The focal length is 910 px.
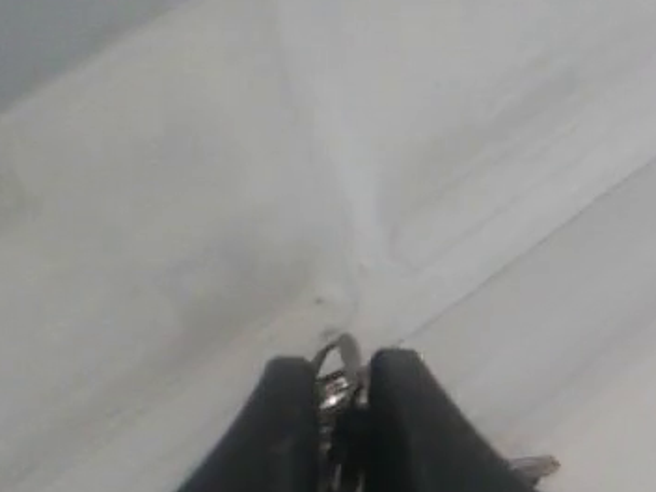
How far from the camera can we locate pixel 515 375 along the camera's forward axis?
26.1cm

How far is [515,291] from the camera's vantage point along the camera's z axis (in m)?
0.275

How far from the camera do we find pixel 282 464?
8.7 centimetres

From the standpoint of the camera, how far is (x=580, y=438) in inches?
9.76

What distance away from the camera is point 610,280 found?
0.269 metres

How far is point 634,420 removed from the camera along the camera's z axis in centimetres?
24.7

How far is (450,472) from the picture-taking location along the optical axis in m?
0.085

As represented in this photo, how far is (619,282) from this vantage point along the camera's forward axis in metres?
0.268

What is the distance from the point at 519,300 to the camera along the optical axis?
272 millimetres
